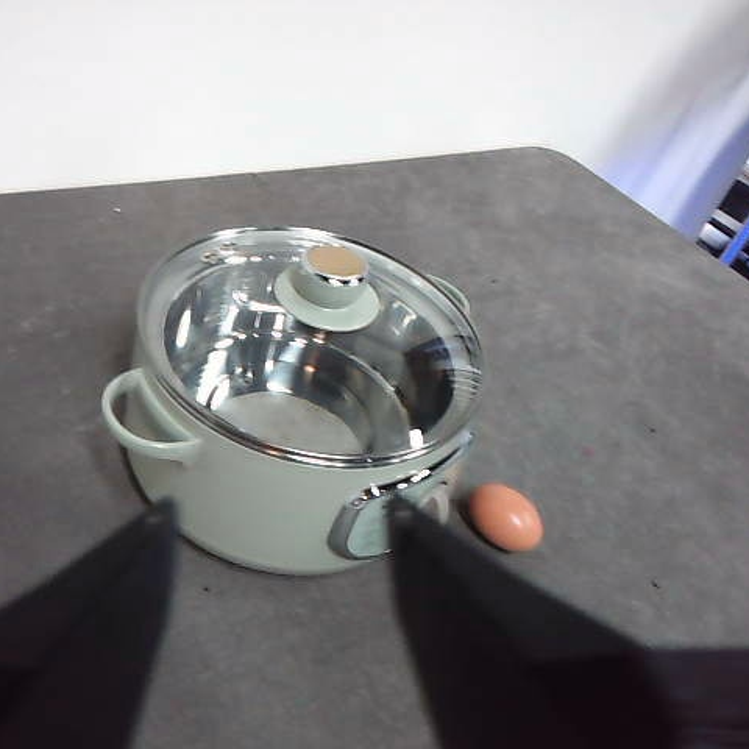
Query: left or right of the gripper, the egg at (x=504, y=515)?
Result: right
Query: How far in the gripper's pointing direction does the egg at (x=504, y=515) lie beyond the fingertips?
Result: roughly 338mm
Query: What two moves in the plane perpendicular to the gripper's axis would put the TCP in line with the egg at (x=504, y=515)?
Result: right by 164mm / down by 208mm
